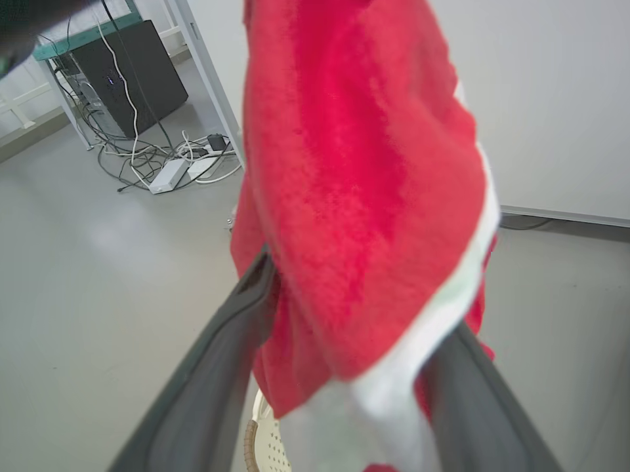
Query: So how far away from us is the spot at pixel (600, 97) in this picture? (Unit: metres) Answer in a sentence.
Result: The camera sees the spot at pixel (600, 97) at a depth of 0.45 metres.
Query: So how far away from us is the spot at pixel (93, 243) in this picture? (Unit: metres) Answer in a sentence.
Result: The camera sees the spot at pixel (93, 243) at a depth of 1.13 metres.
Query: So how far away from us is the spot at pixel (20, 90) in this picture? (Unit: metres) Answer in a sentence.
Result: The camera sees the spot at pixel (20, 90) at a depth of 2.21 metres.
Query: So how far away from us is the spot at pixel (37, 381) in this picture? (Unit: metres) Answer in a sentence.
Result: The camera sees the spot at pixel (37, 381) at a depth of 0.77 metres.
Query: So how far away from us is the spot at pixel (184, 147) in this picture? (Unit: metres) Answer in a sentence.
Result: The camera sees the spot at pixel (184, 147) at a depth of 1.46 metres.
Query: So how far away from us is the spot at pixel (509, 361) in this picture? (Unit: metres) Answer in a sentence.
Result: The camera sees the spot at pixel (509, 361) at a depth of 0.52 metres.
